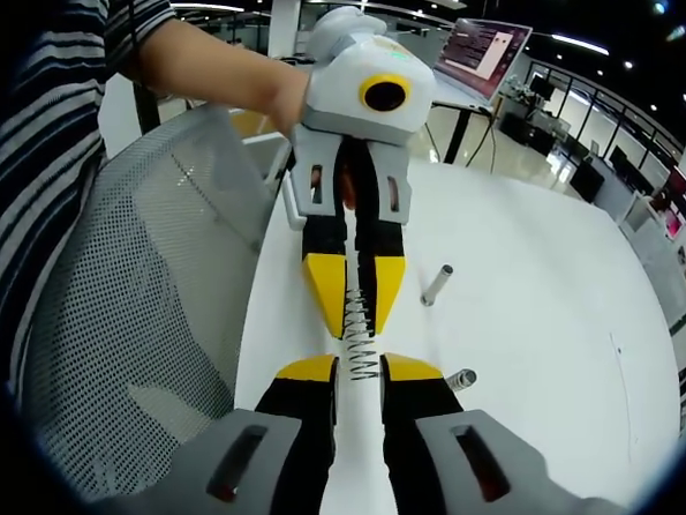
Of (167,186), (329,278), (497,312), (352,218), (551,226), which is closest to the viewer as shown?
(329,278)

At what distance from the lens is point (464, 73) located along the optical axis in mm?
446

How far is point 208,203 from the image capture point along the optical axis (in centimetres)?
23.5

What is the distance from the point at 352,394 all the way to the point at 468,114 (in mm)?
799

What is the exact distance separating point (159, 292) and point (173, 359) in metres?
0.061

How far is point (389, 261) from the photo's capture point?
143 millimetres

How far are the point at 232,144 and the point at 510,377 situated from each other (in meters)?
0.425

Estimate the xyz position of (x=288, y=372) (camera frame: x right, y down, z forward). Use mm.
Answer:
(-22, 46, 90)

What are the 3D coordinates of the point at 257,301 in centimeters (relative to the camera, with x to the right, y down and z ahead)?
(-8.8, 4.6, 24.0)

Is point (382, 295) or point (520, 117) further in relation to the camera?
point (520, 117)

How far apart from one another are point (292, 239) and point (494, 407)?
300 millimetres

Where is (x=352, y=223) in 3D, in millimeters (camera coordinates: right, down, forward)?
(12, -46, 328)

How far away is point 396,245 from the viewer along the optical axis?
0.481 feet

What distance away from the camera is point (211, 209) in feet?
0.786

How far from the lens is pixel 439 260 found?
0.298m

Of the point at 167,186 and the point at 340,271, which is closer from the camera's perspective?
the point at 340,271

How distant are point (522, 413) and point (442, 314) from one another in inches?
6.13

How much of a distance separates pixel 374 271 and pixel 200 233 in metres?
0.190

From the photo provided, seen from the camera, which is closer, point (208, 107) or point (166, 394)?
point (166, 394)

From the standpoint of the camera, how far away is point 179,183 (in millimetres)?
198

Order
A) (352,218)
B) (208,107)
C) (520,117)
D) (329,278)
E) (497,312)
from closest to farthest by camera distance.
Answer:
(329,278)
(208,107)
(497,312)
(352,218)
(520,117)

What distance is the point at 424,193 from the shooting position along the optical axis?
39.8 centimetres

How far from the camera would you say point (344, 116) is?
0.411ft
